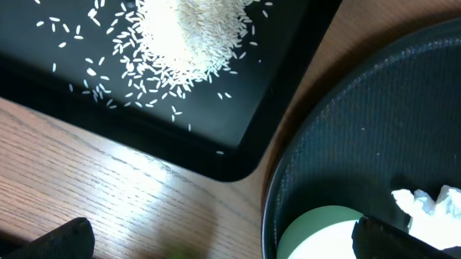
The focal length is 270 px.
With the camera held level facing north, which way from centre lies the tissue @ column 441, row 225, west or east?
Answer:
East
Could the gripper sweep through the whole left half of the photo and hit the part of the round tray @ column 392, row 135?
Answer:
No
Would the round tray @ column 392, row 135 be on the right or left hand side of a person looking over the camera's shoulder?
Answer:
Right
